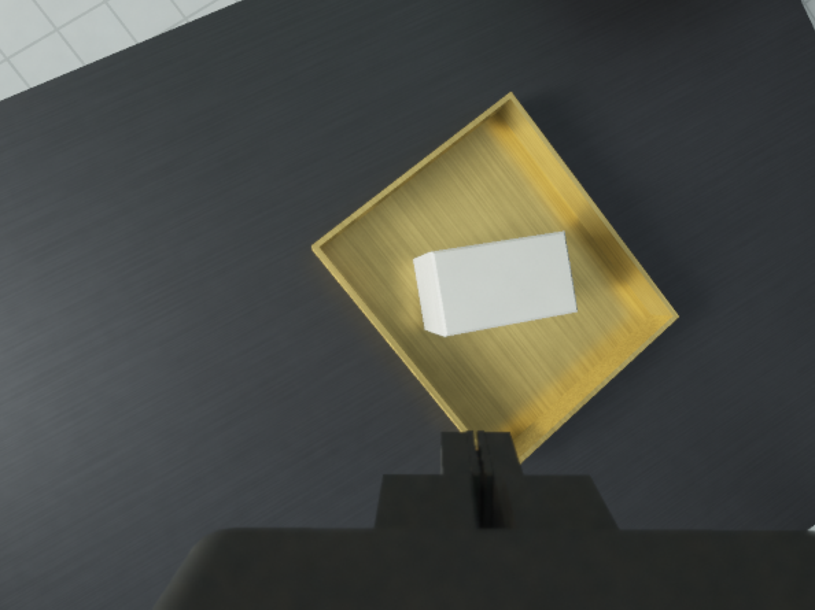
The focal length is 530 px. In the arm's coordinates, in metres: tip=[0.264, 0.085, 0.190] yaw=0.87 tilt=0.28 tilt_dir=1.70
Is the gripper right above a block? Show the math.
Block: pixel (495, 284)
Spot straight below the gripper: (395, 375)
Error right in the image ≈ 0.036 m
Error up in the image ≈ 0.045 m
Image right, in the arm's axes = (cos(yaw), sin(yaw)) = (cos(0.87), sin(0.87)) = (0.645, 0.764)
Image up, in the arm's axes = (-sin(yaw), cos(yaw)) = (-0.764, 0.645)
Move = error right × image right + error up × image up = 0.036 × (0.645, 0.764) + 0.045 × (-0.764, 0.645) = (-0.011, 0.057) m
Goal = tip + move = (0.264, 0.085) + (-0.011, 0.057) = (0.253, 0.142) m
Distance to move = √((-0.011)² + 0.057²) = 0.058 m
Lined up (within 0.02 m)? 0.058 ≥ 0.02, so no
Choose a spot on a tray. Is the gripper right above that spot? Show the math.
Tray: pixel (490, 206)
Spot straight below the gripper: (395, 375)
Error right in the image ≈ 0.049 m
Error up in the image ≈ 0.087 m
Image right, in the arm's axes = (cos(yaw), sin(yaw)) = (cos(0.87), sin(0.87)) = (0.645, 0.764)
Image up, in the arm's axes = (-sin(yaw), cos(yaw)) = (-0.764, 0.645)
Move = error right × image right + error up × image up = 0.049 × (0.645, 0.764) + 0.087 × (-0.764, 0.645) = (-0.035, 0.094) m
Goal = tip + move = (0.264, 0.085) + (-0.035, 0.094) = (0.229, 0.179) m
Distance to move = √((-0.035)² + 0.094²) = 0.100 m
Lined up (within 0.02 m)? 0.100 ≥ 0.02, so no
